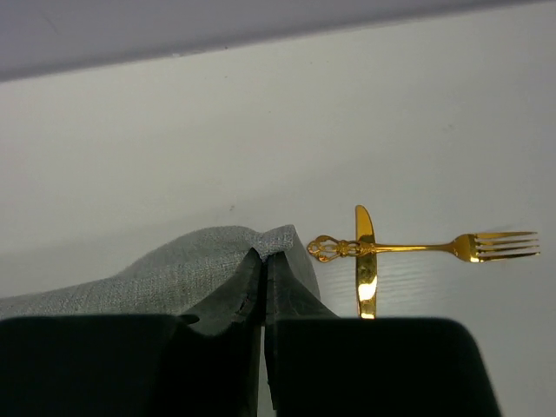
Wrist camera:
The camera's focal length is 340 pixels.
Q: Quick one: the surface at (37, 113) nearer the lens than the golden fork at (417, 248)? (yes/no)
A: no
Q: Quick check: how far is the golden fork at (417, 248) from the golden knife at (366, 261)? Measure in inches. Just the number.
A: 2.0
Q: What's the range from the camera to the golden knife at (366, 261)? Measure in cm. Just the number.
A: 33.5
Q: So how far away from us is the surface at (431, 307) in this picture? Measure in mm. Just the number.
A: 319
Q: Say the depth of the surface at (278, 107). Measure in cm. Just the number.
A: 38.9
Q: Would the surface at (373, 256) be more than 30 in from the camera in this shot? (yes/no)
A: no
